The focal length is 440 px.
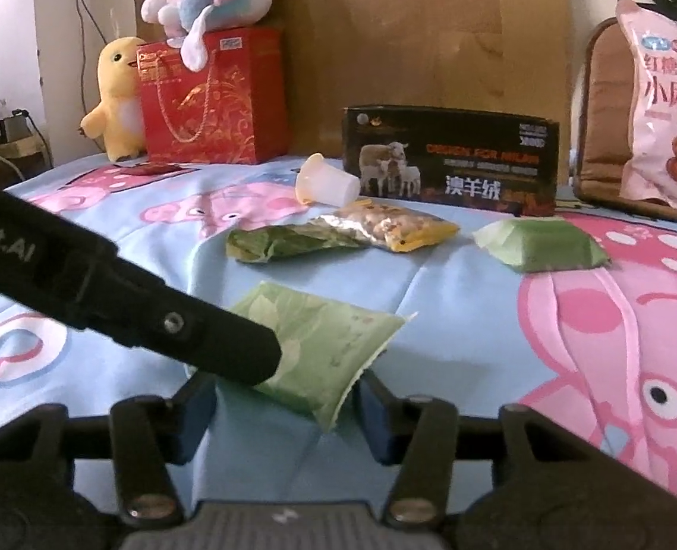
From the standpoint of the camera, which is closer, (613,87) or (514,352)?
(514,352)

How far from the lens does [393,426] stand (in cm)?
9.3

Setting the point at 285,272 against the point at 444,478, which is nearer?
the point at 444,478

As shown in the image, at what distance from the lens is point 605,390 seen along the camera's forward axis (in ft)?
0.528

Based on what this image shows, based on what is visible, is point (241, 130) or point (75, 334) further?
point (241, 130)

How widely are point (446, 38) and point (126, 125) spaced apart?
515 millimetres

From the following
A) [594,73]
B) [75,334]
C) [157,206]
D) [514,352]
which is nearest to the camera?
[514,352]

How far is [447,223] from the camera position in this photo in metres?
0.298

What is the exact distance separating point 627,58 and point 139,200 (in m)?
0.610

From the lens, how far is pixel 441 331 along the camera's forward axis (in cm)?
20.8

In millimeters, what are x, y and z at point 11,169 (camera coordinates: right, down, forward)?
(-624, -209, 667)

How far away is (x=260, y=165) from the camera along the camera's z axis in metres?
0.574

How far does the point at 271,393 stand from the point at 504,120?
0.302 metres

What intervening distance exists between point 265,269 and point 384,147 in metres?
0.188

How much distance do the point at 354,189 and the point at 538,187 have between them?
0.162 metres

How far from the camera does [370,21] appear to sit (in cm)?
54.8

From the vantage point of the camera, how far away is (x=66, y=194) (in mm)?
479

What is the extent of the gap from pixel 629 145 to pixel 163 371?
1.714 feet

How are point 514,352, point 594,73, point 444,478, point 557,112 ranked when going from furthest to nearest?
point 557,112 → point 594,73 → point 514,352 → point 444,478

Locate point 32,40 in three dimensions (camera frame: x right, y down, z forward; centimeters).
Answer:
(-59.6, -47.9, 63.8)

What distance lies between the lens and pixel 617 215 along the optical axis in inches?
14.57

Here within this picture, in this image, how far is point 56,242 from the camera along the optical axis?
7.0 cm

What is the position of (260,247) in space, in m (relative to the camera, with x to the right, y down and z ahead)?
(-0.048, -0.017, 0.269)
